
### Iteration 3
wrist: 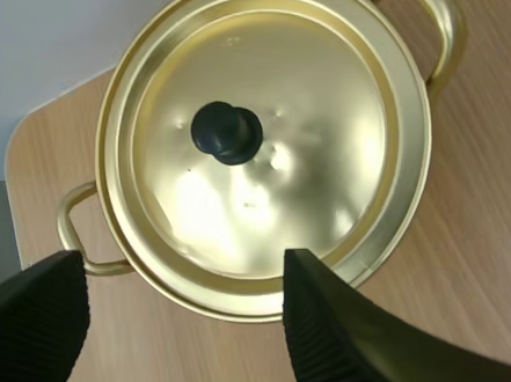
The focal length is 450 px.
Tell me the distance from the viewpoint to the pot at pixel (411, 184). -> That's 18.6 cm.

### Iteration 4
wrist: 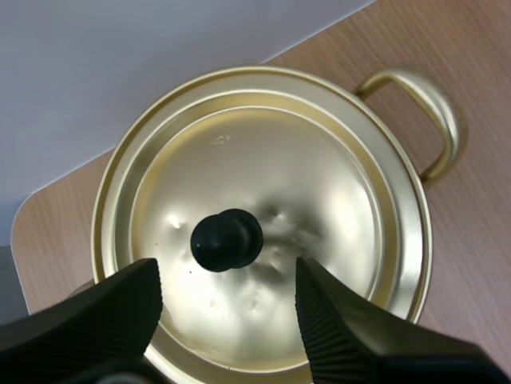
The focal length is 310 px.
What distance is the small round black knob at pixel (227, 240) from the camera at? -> About 12.9 cm.
